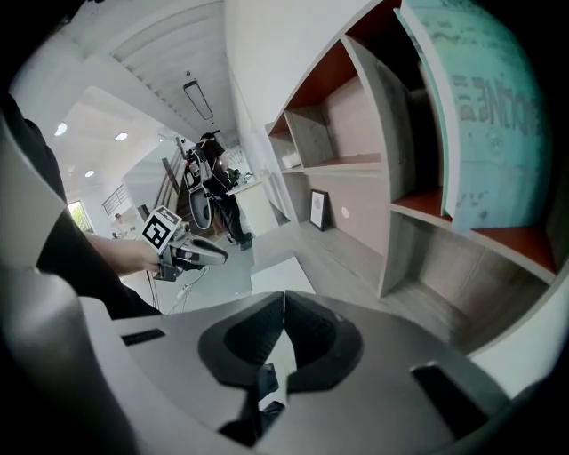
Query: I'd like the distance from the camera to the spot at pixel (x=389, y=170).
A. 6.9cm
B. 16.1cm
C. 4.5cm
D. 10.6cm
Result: B.
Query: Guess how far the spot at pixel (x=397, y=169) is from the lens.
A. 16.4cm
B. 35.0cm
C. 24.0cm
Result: A.
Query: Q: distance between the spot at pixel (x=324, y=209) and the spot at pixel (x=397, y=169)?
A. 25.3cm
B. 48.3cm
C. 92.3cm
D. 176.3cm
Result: B.
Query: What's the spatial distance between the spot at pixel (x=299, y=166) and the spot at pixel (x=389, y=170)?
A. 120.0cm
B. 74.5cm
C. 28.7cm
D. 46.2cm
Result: D.
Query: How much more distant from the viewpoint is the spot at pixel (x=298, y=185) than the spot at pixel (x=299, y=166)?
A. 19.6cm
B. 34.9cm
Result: A.
